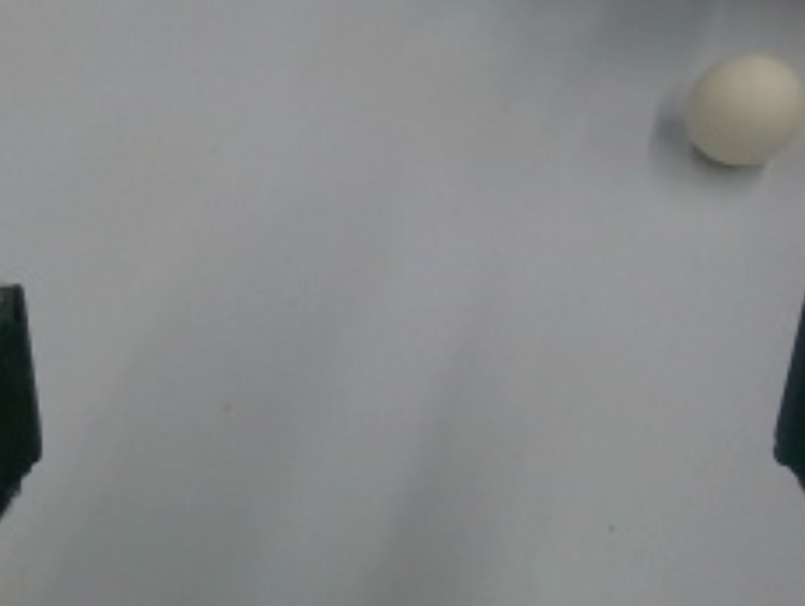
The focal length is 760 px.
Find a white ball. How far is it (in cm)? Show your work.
Pixel: (750, 96)
Edge pixels: (707, 72), (782, 146)
Span in the image = √((782 − 707)² + (146 − 72)²) = 105 px
Physical span ≈ 3.7 cm
Distance = focal length × physical span / span in the image = 760 × 3.7 / 105 = 26.8 cm
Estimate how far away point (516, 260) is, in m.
0.28
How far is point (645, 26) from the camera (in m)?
0.34
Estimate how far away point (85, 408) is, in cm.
26.7
